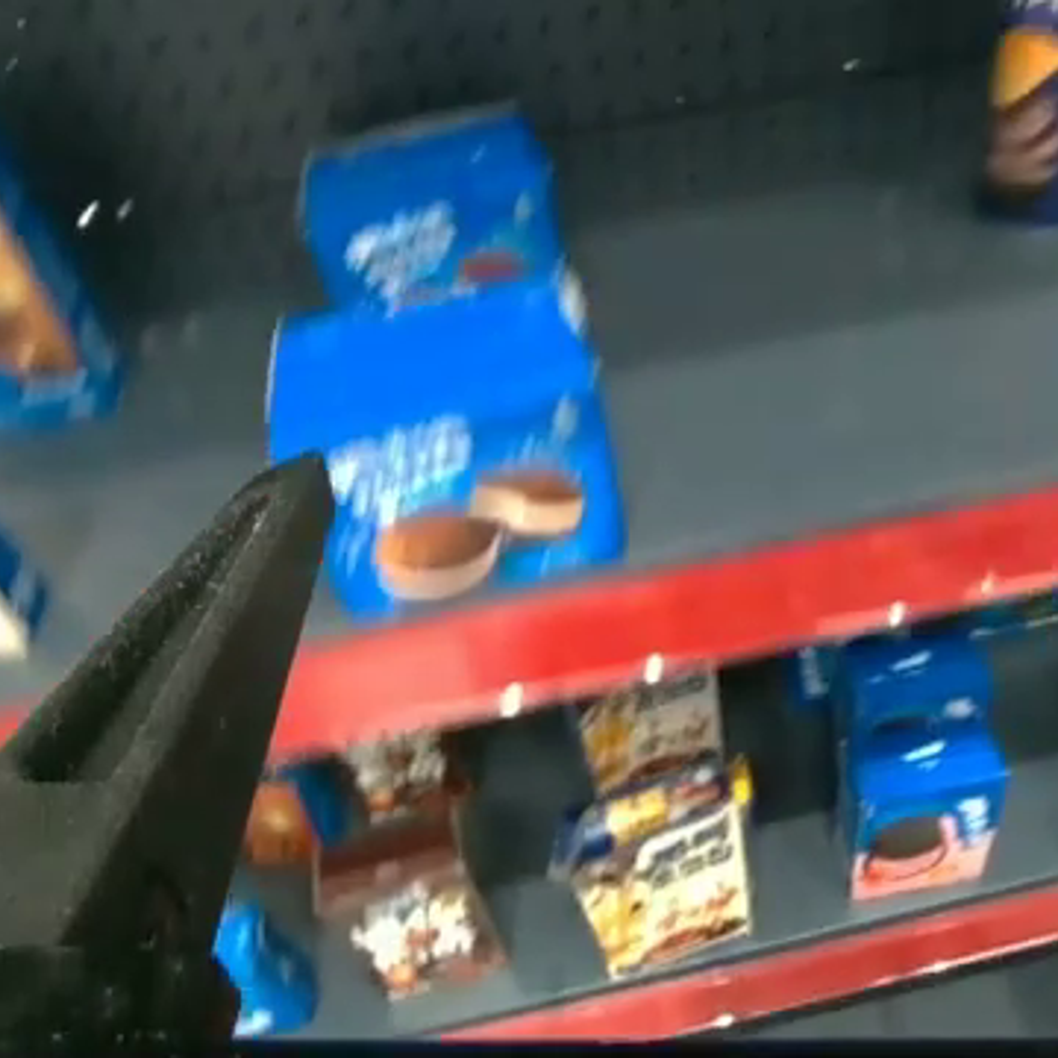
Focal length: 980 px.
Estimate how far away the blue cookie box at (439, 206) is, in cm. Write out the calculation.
Real size: about 10.5 cm
Endpoints: (306, 238), (546, 181)
Apparent size = sqrt((546 - 306)^2 + (238 - 181)^2) = 247 px
Distance from the camera = focal length * real size / apparent size = 980 * 10.5 / 247 = 41.7 cm
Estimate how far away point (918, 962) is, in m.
0.68
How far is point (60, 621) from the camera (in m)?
0.39
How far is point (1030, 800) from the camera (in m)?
0.72
